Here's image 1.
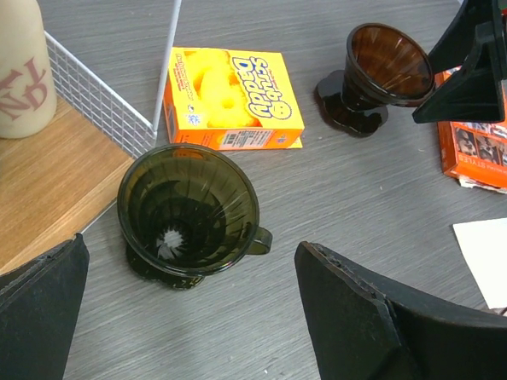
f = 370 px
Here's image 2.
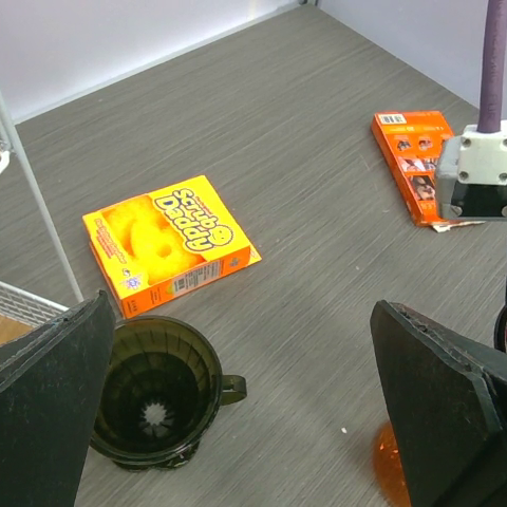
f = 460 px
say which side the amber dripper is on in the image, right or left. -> right
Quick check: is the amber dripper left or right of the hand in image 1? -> right
